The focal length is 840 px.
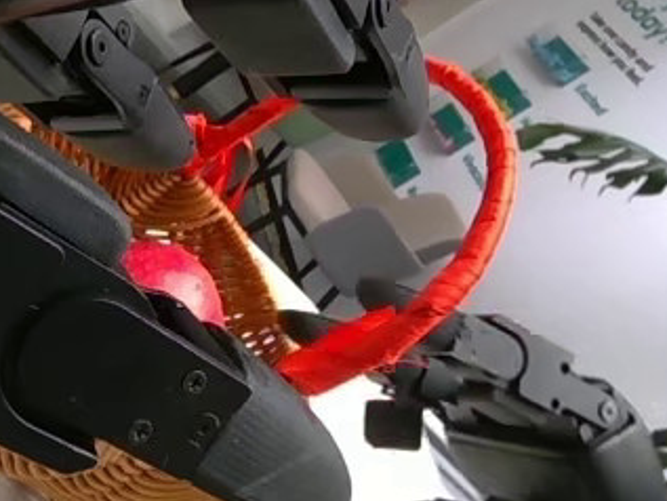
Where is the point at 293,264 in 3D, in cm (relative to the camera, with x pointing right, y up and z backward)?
(-15.8, -4.9, -323.7)

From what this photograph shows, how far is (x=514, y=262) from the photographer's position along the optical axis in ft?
10.51

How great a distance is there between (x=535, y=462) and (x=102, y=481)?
0.15 metres

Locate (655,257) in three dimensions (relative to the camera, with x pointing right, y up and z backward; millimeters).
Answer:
(1084, -20, -2916)

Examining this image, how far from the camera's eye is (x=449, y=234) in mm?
3012

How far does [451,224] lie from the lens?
3042 millimetres

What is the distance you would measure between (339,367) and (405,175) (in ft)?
11.65

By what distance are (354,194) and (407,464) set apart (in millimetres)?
2670

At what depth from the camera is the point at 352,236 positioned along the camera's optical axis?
9.276ft

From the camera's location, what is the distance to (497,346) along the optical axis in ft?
1.01

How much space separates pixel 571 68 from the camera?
138.76 inches

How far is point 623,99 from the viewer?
330.7 centimetres

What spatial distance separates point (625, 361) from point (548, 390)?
265.1 cm

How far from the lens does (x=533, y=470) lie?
1.053 feet

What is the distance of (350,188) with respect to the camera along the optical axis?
3429mm

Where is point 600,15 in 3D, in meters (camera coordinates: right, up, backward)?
(1.147, 1.012, -3.589)
